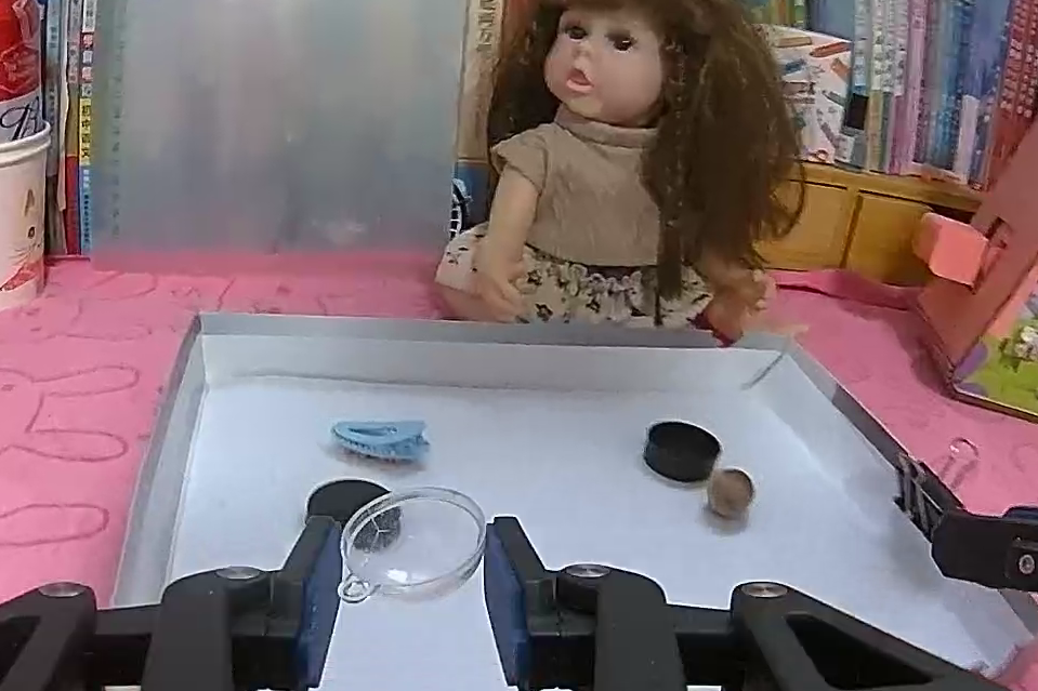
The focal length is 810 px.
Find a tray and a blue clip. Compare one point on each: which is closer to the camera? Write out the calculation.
Tray: pixel (539, 419), depth ≈ 36.1 cm
Blue clip: pixel (370, 438), depth ≈ 32.0 cm
Compare the depths: 32.0 < 36.1
Closer to the camera: blue clip
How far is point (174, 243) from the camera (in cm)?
47.4
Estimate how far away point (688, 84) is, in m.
0.391
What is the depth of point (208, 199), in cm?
47.6
